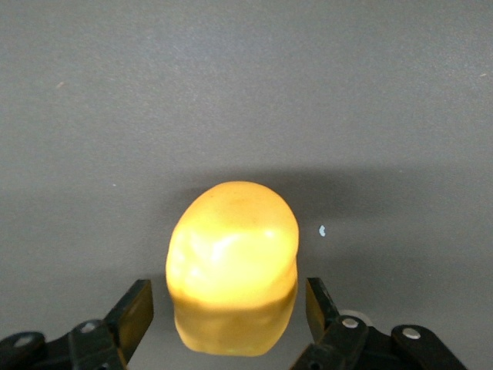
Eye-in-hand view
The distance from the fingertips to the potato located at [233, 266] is 1.6 in.
